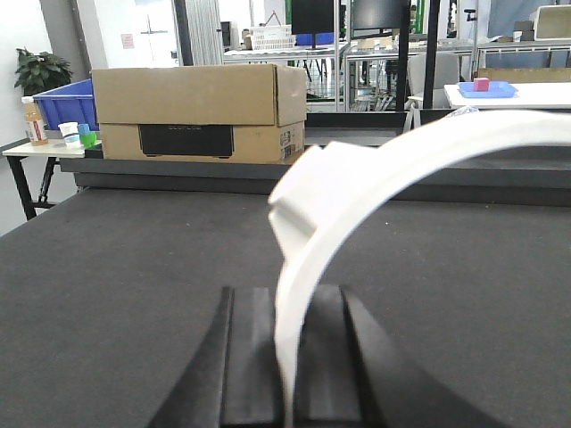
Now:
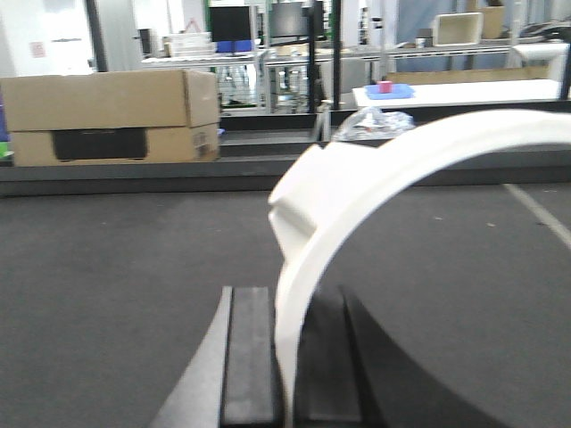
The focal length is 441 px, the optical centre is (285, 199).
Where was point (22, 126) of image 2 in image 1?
[111, 118]
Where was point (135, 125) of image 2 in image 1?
[222, 122]
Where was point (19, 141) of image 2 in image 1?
[107, 133]
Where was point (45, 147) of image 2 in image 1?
[133, 141]
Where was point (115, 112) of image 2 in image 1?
[203, 108]
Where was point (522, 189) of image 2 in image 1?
out of view
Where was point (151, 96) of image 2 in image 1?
[240, 92]
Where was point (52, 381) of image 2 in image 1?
[132, 405]
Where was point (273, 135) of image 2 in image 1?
[356, 133]
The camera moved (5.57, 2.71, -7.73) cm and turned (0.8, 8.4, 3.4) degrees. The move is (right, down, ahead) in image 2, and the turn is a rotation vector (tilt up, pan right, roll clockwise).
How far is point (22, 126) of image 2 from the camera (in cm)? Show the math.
Match in image 1: (111, 118)
Lens distortion: small
Without the rotation = (111, 118) rotated by (-0.8, -8.4, -3.4) degrees = (27, 132)
Shift in y = 132 - 126 = 6 px, too small to triangulate
Estimated depth ≈ 107.5 cm
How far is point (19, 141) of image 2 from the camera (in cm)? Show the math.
Match in image 1: (107, 133)
Lens distortion: small
Without the rotation = (107, 133) rotated by (-0.8, -8.4, -3.4) degrees = (23, 148)
Shift in y = 148 - 141 = 7 px, too small to triangulate
Estimated depth ≈ 109.0 cm
